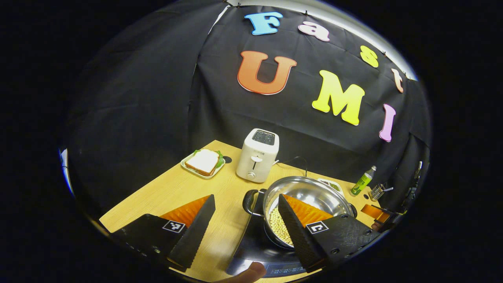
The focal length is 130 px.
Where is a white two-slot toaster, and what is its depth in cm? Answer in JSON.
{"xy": [258, 155], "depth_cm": 39.1}
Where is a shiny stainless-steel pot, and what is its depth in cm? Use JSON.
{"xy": [314, 192], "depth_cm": 30.7}
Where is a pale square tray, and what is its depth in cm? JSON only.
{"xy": [205, 175], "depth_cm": 39.0}
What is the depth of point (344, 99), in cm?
54.4
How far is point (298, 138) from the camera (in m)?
0.679
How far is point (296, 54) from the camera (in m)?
0.521
